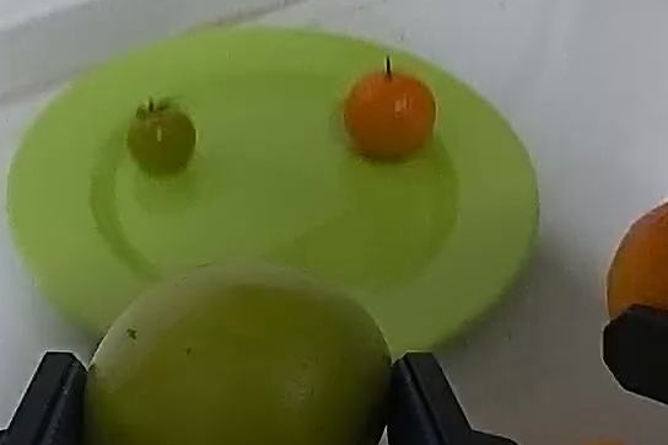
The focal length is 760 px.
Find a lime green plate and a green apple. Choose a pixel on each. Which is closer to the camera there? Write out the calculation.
Lime green plate: pixel (426, 237), depth ≈ 30.0 cm
Green apple: pixel (242, 382), depth ≈ 9.7 cm
Compare the depths: 9.7 < 30.0
Closer: green apple
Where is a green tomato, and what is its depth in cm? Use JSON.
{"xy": [160, 133], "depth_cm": 32.2}
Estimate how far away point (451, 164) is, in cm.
32.7
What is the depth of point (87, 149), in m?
0.332
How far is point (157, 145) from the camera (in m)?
0.323
